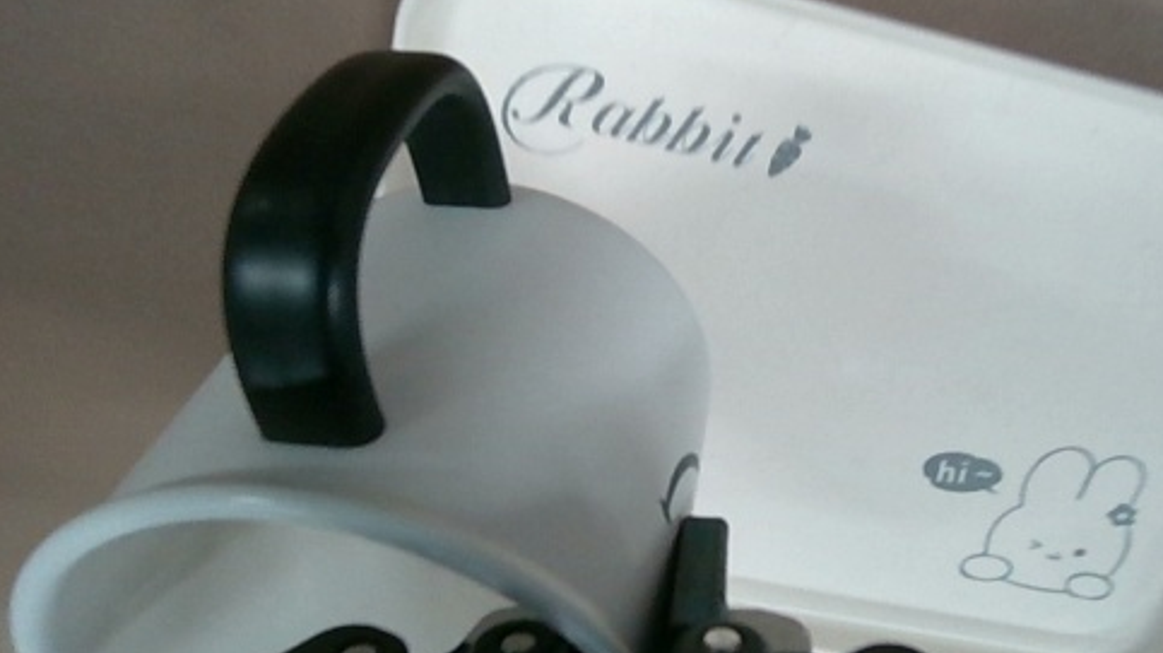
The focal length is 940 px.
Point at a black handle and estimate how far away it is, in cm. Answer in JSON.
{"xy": [343, 244], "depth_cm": 10.6}
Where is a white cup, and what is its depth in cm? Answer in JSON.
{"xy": [494, 362], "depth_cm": 13.3}
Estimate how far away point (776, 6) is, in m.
0.253
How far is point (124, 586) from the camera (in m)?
0.146
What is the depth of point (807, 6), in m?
0.254
